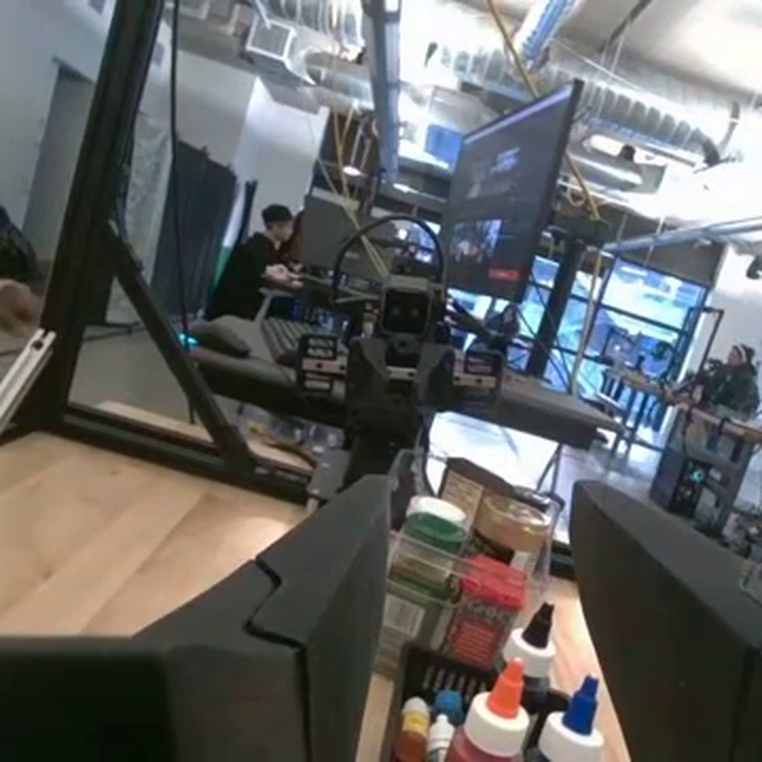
The side offset from the fingertips to the black basket at (428, 674) works out to 0.012 m to the left.
In the gripper's frame, the small bottle at (500, 705) sits relative to its pointing line, up or down, at 0.190 m down.
Relative to my fingers, the small bottle at (500, 705) is on my right.
